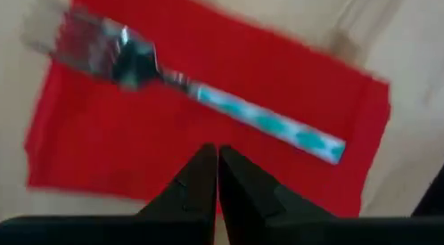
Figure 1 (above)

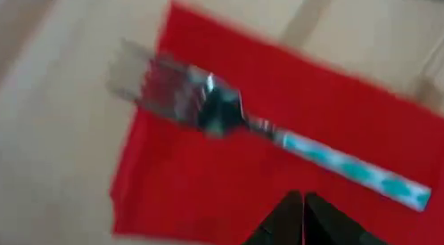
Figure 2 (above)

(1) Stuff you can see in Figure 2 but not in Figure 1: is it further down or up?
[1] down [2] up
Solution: [2] up
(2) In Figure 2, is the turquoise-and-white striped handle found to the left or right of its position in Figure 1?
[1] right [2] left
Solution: [1] right
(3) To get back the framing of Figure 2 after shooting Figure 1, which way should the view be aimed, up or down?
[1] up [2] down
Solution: [1] up
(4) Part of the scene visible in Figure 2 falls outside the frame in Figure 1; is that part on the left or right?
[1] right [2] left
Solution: [2] left
